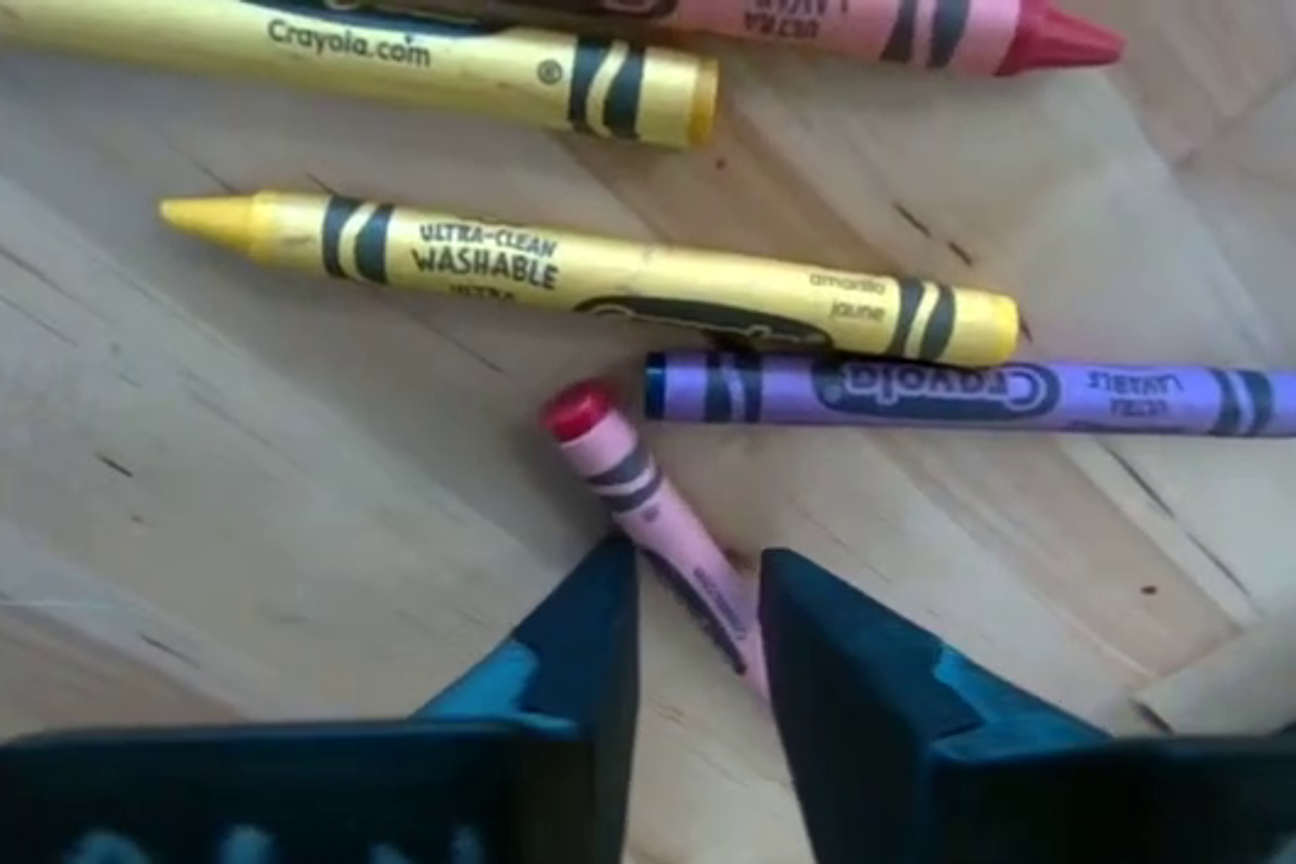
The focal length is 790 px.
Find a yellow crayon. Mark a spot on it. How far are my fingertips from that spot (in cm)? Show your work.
Where the fingertips would meet: pixel (723, 575), depth ≈ 10.9 cm
Yellow crayon: pixel (767, 301), depth ≈ 8.5 cm
Ahead = object depth - fingertip depth = 8.5 - 10.9 = -2.4 cm
Right of the fingertips ≈ 0.2 cm
Down from the fingertips ≈ -3.3 cm
Straight-line distance = √(ahead² + right² + down²) = √((-2.4)² + 0.2² + (-3.3)²) = 4.1 cm
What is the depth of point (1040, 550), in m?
0.111
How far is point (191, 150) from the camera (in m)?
0.081
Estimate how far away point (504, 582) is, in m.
0.112
